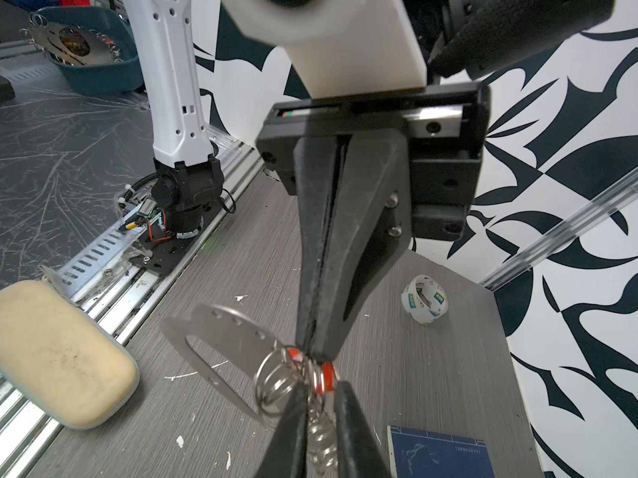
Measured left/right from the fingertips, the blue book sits 15.7 cm to the right.
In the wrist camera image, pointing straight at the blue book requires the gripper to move down.
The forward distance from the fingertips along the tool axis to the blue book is 16.4 cm.
